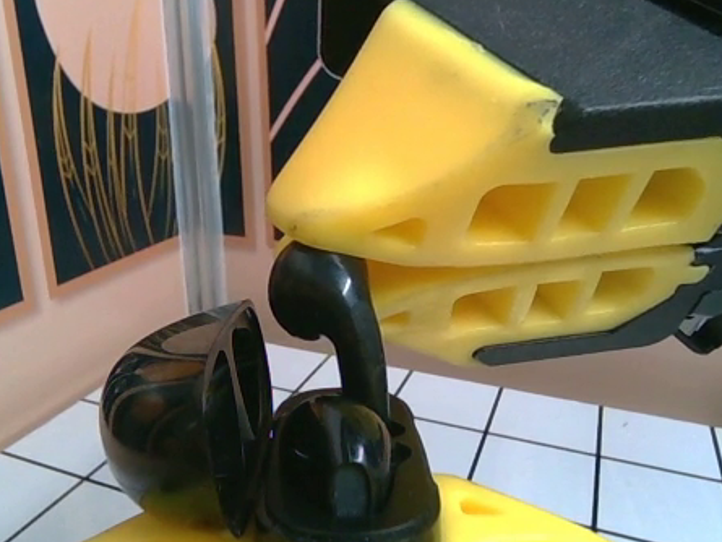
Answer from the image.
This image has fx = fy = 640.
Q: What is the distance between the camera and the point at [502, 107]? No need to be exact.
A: Somewhere near 8 centimeters.
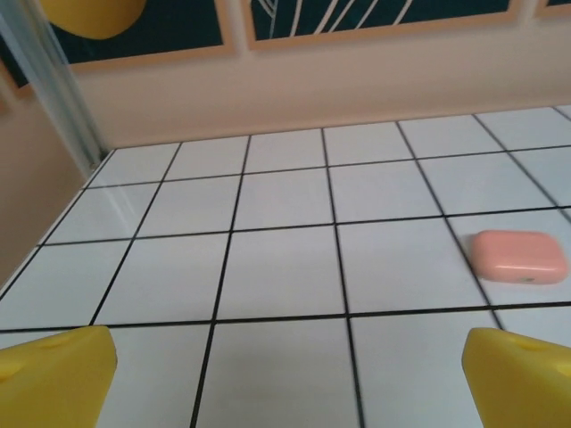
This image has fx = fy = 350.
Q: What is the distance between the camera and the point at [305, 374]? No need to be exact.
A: Somewhere near 22 centimeters.
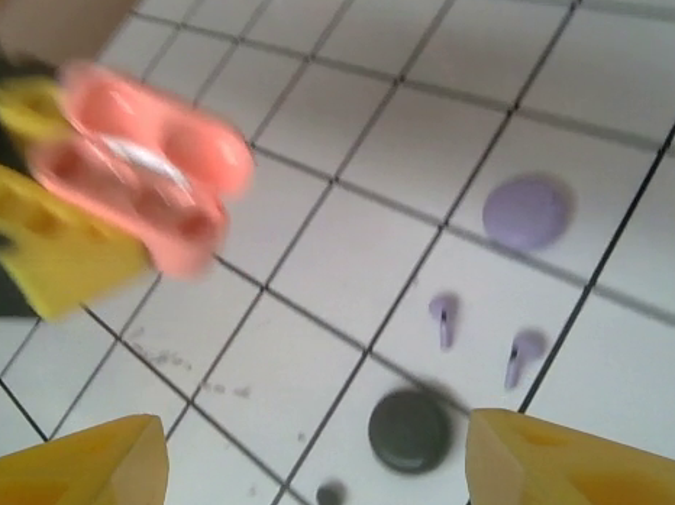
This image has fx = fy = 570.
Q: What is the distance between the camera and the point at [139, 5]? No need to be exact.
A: Somewhere near 68 centimeters.
